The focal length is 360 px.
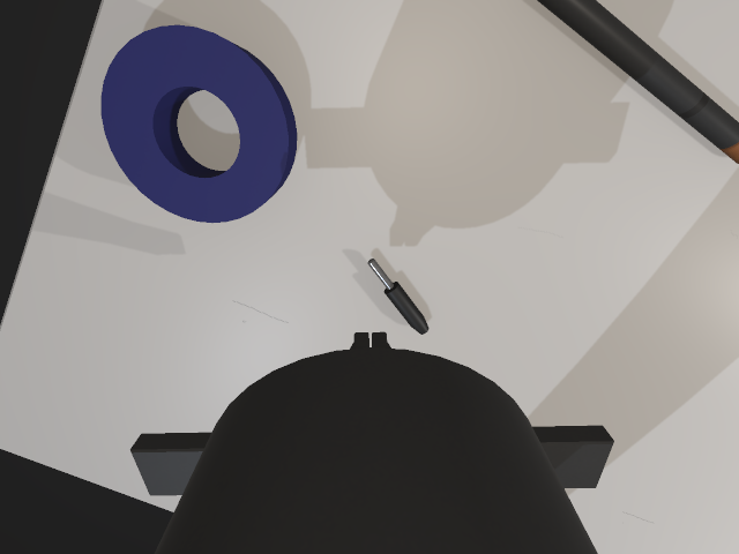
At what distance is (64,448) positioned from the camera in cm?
22.9

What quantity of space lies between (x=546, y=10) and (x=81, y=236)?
222 millimetres

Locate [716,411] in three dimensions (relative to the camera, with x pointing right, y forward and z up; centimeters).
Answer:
(21.5, 22.2, -8.3)

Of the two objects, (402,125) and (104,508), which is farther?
(104,508)

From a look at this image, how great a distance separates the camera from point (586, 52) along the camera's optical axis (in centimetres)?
14.1

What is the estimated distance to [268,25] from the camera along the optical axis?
137 millimetres

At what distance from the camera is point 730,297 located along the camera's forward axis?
0.188 meters

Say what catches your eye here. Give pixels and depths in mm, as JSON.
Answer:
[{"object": "plug", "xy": [401, 300], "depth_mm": 177}, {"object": "pen", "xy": [649, 70], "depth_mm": 136}]

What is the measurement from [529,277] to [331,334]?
0.107 meters

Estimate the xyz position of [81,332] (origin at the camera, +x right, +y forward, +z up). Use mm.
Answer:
(-155, 193, -30)

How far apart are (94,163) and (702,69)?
0.844ft

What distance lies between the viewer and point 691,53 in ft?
0.465

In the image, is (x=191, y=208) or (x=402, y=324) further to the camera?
(x=402, y=324)

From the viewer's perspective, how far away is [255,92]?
12.9cm

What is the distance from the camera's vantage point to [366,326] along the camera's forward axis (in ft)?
0.634

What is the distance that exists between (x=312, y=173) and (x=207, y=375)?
0.132 meters

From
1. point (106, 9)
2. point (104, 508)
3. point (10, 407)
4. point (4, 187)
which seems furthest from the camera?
point (104, 508)

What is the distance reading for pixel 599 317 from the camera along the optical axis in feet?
0.632
